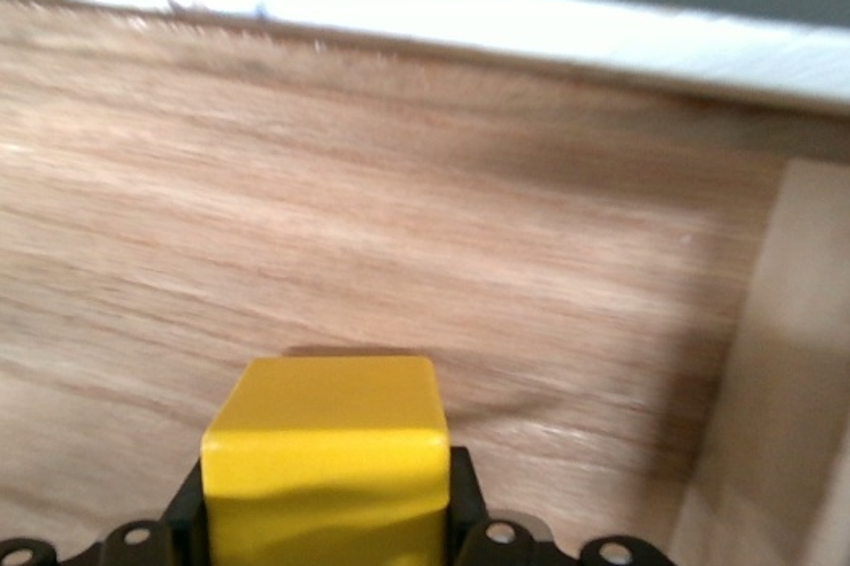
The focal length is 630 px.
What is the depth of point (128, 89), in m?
0.16
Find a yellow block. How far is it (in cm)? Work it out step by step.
Location: (325, 450)
Edges: (205, 500), (447, 500)
Size in the image = 447 - 205 = 242 px
Actual size: about 4.8 cm
Depth = focal length * actual size / size in the image = 630 * 4.8 / 242 = 12.5 cm
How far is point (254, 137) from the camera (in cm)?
16.4
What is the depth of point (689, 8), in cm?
23.9
